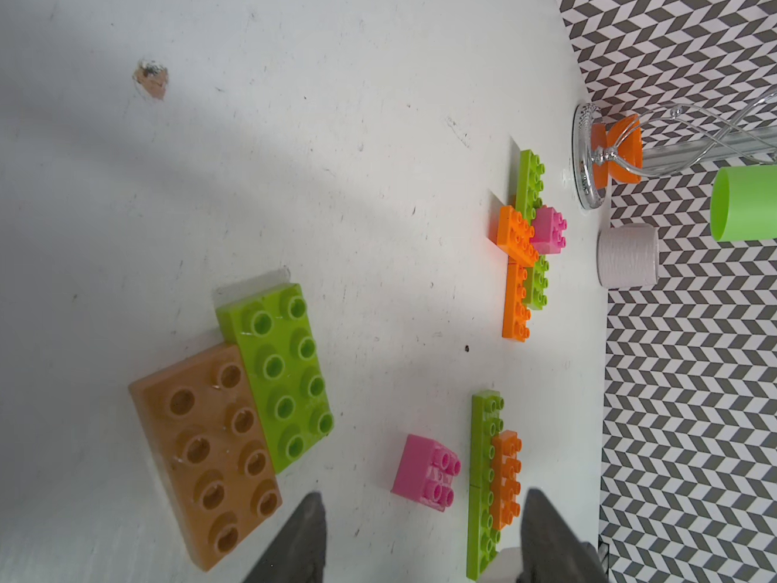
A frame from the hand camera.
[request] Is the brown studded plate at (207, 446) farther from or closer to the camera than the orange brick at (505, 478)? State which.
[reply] closer
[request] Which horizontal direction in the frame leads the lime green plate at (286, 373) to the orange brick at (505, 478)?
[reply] right
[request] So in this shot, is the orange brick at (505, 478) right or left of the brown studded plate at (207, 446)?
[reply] right
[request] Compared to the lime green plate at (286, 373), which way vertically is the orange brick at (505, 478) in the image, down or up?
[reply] down
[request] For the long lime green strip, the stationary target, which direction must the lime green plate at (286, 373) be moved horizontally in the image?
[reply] right
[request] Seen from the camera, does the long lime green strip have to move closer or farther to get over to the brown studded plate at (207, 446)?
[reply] closer
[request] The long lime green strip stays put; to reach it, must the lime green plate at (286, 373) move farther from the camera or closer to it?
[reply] farther
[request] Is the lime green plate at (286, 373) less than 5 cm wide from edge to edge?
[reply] Yes
